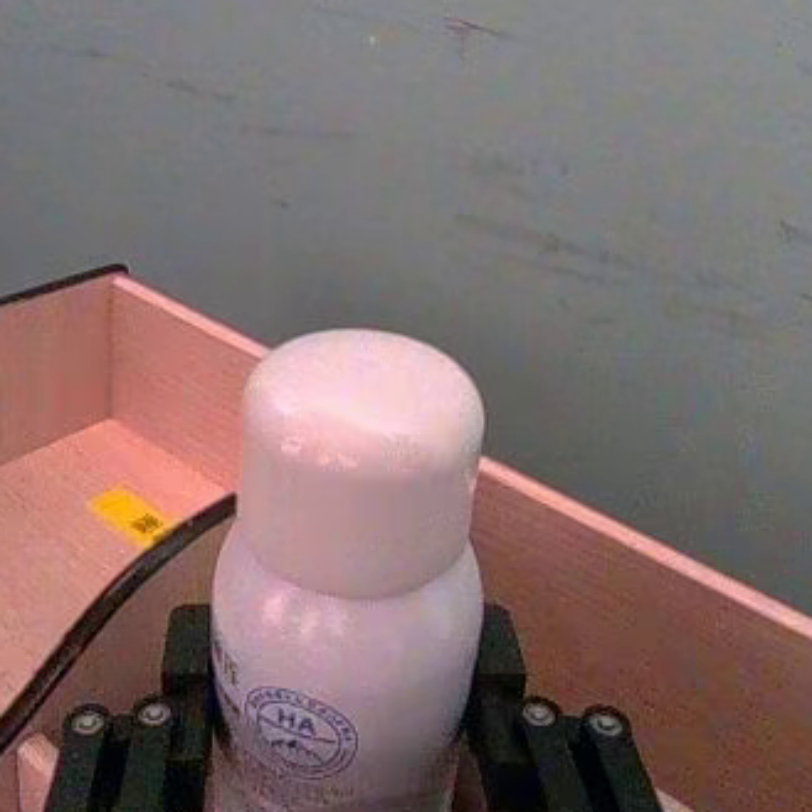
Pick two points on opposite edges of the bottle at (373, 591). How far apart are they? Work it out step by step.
Real span ≈ 3.9 cm
Opposite edges: (213, 590), (482, 593)
Span in pixels = √((482 − 213)² + (593 − 590)²) = 269 px
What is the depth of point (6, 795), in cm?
19.6
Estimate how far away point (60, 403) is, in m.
0.320
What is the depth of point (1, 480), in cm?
30.4
